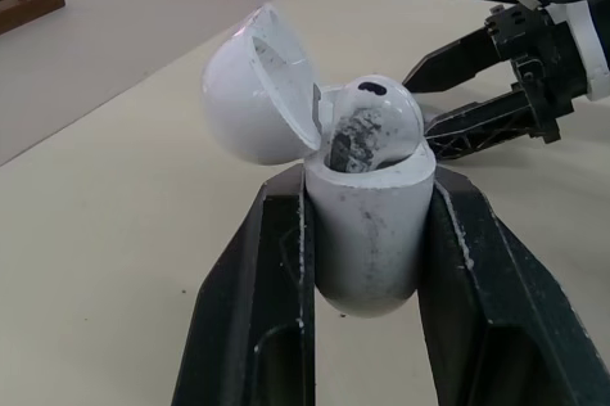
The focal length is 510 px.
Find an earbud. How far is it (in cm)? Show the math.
Position in the image: (378, 117)
Edge pixels: (333, 121), (423, 130)
Apparent size = √((423 - 333)² + (130 - 121)²) = 90 px
Real size ≈ 1.4 cm
Depth = focal length · real size / apparent size = 510 · 1.4 / 90 = 7.9 cm
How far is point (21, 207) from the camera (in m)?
0.237
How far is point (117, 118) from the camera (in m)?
0.312
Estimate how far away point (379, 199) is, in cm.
7.2
